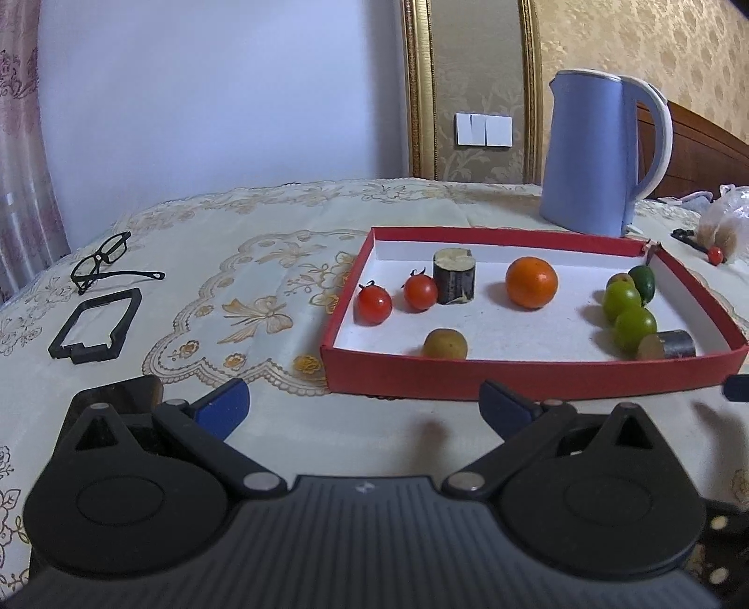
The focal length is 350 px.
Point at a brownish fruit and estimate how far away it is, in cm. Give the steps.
Pixel: (445, 345)
Opposite edges: (424, 342), (468, 346)
Apparent span = √((468 − 424)² + (346 − 342)²) = 44 px
Actual span ≈ 2.6 cm
Distance from the camera = focal length × actual span / apparent span = 350 × 2.6 / 44 = 20.7 cm
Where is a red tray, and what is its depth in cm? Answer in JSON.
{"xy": [515, 377], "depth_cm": 16.6}
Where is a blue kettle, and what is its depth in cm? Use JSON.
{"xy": [604, 150], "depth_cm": 34.7}
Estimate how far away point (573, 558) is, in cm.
3.6
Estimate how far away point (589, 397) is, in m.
0.17
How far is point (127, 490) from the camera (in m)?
0.05
